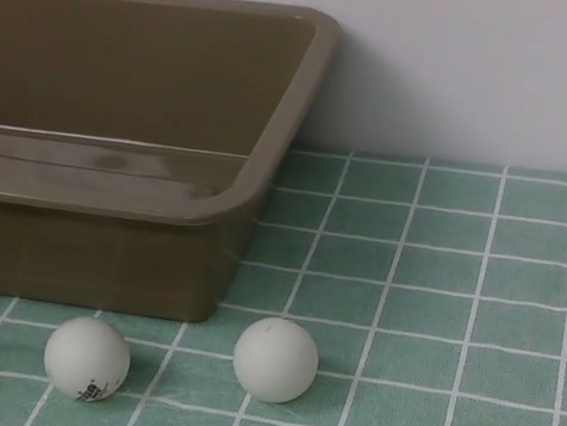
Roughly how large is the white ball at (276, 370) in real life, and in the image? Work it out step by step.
Physical size ≈ 4.0 cm
Edge pixels: (276, 318), (276, 402)
Size in pixels = 402 - 318 = 84 px
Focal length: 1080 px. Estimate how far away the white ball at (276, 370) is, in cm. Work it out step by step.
Distance from the camera = focal length × physical size / size in pixels = 1080 × 4.0 / 84 = 51.4 cm
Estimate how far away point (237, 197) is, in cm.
49.1
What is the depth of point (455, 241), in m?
0.617
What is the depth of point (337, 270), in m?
0.600
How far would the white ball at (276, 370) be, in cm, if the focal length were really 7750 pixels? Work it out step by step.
Distance from the camera = focal length × physical size / size in pixels = 7750 × 4.0 / 84 = 369.0 cm
